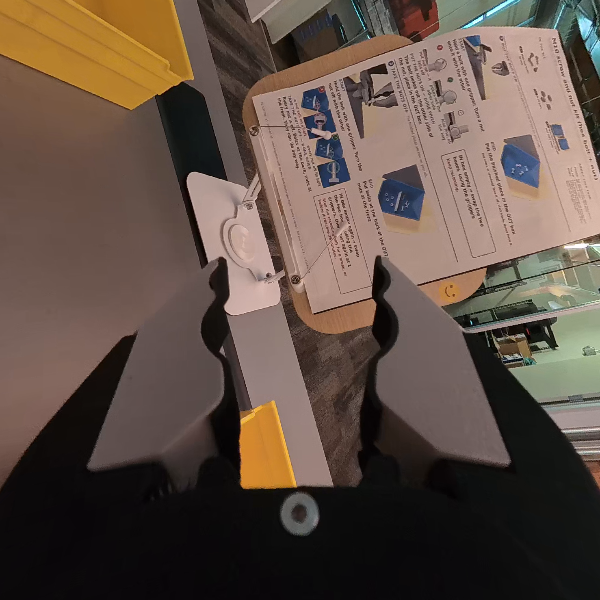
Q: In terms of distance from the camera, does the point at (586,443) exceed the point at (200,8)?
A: yes
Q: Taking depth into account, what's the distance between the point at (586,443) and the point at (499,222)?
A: approximately 4.714m
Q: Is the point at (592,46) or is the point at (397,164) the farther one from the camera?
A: the point at (592,46)
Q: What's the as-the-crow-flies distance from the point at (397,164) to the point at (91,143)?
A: approximately 0.351m
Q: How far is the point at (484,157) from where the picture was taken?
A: approximately 0.376m
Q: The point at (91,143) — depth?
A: approximately 0.361m
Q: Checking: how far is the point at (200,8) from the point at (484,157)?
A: approximately 2.599m
